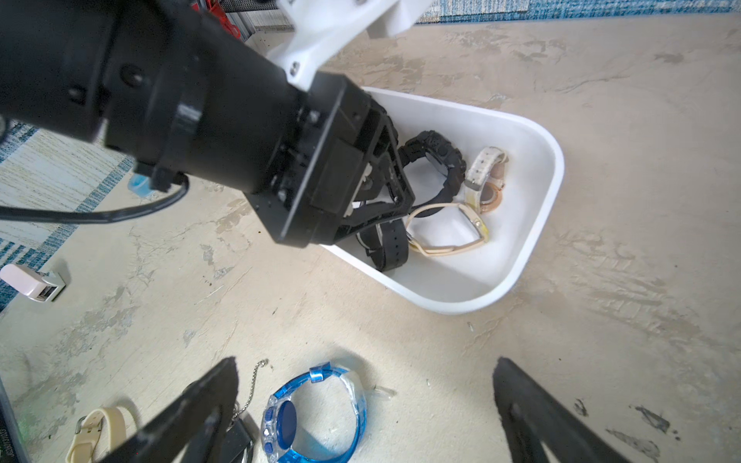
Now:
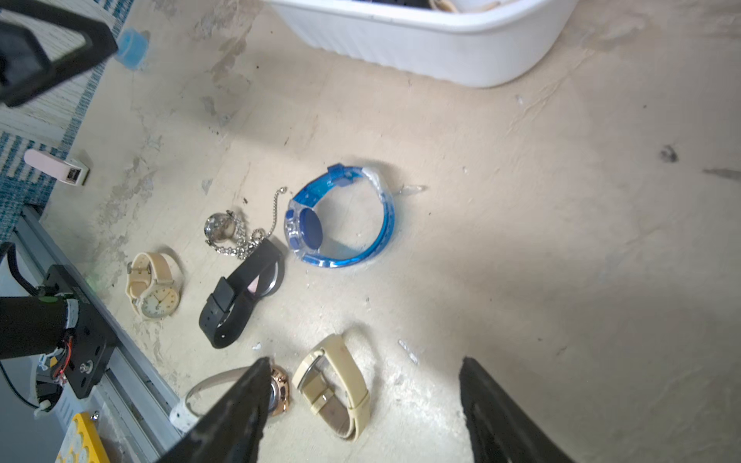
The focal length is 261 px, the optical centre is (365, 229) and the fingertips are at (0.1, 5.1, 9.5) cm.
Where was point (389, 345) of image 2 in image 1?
out of view
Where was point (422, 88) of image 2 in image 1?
[395, 294]
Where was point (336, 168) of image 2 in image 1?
[317, 369]
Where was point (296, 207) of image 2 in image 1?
[276, 405]
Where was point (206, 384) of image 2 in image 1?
out of view
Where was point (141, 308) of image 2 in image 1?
out of view
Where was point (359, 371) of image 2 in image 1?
out of view
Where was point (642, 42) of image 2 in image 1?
[553, 303]
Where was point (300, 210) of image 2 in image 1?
[279, 406]
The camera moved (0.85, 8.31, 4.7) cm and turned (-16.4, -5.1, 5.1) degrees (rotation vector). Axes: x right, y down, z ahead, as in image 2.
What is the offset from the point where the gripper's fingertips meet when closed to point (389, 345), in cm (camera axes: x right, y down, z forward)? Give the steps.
In image 1: out of view, so can't triangulate
Depth ≈ 17.6 cm
Right of the camera ≈ 1.6 cm
Down from the camera ≈ 7.3 cm
From the fingertips = (right, down, depth) - fingertips = (1.6, 7.3, 17.6) - (0.1, 5.1, 9.5) = (1.5, 2.2, 8.1) cm
Would closing now pinch that exact spot? no
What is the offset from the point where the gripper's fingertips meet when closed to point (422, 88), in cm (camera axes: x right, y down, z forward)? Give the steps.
In image 1: (395, 294)
Lens distortion: small, but non-square pixels can throw off triangulation
Depth ≈ 20.1 cm
Right of the camera ≈ 4.3 cm
Down from the camera ≈ -10.2 cm
From the fingertips = (right, down, depth) - fingertips = (4.3, -10.2, 20.1) - (0.1, 5.1, 9.5) = (4.2, -15.3, 10.6) cm
Would closing now pinch that exact spot? no
